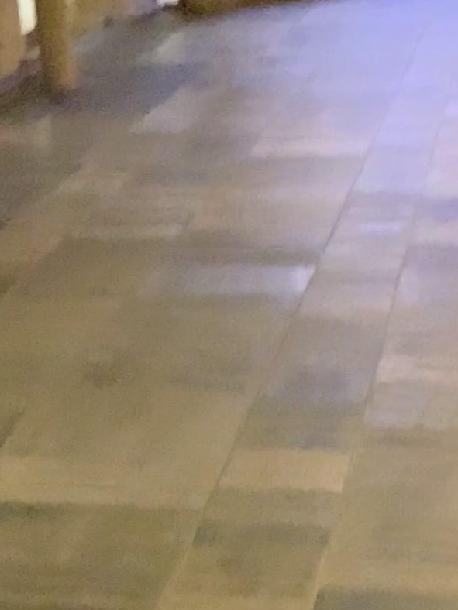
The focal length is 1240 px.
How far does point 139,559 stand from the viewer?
259 cm

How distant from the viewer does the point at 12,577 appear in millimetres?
2553

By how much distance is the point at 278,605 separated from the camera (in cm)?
239

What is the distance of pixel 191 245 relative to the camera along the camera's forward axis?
4.77 metres

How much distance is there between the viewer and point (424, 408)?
10.6ft

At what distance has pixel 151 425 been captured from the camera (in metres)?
3.23

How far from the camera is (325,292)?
4.17 metres

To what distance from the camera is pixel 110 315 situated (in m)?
4.08

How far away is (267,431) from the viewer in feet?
10.3
